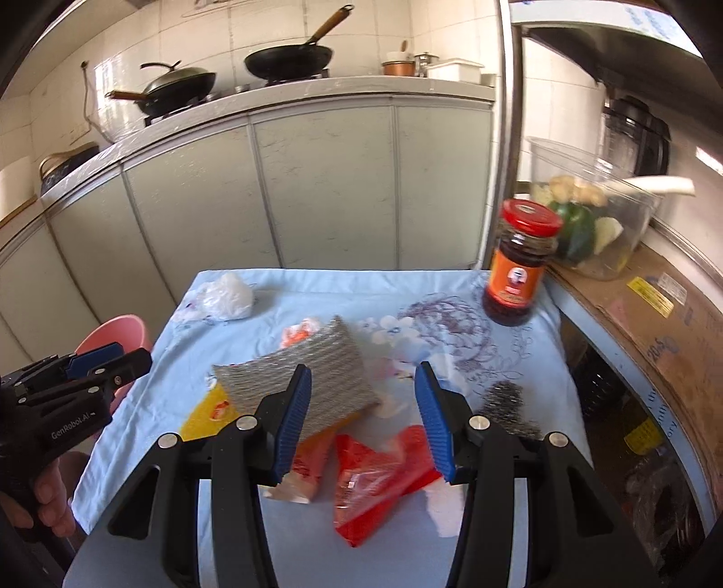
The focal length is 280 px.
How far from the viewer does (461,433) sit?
0.073 meters

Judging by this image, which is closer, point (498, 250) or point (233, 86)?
point (498, 250)

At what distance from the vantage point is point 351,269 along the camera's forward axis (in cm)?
95.4

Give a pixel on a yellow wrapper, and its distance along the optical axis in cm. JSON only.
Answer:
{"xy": [212, 412], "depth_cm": 17.1}

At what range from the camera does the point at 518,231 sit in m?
0.228

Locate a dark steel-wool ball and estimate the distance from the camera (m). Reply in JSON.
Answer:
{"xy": [505, 402], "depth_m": 0.197}

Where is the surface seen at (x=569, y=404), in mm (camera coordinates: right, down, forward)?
(205, 105, 205)

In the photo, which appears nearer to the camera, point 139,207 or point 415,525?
point 415,525

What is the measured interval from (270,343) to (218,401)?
0.423 ft

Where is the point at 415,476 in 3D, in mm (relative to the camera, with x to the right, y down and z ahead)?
(35, 118, 155)

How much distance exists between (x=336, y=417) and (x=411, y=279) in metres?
0.216

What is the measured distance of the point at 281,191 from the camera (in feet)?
2.347

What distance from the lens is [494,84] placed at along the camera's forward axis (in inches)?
25.73

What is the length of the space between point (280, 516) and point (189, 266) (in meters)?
0.797

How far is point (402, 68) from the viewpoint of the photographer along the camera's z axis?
874 millimetres

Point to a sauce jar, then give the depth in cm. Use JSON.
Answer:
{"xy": [519, 262], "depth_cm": 24.4}

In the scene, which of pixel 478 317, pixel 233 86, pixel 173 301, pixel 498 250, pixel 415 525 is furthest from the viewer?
pixel 233 86

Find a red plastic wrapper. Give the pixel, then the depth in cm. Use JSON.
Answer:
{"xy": [374, 484], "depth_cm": 15.4}

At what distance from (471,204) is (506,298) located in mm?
791

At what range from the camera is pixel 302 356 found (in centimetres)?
22.6

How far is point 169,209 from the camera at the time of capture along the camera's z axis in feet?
2.039
